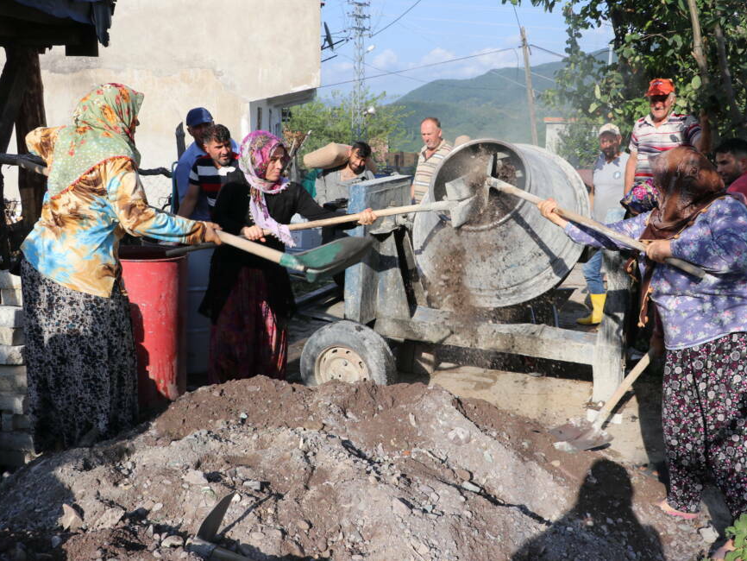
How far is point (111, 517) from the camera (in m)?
2.395
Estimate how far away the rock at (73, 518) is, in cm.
239.6
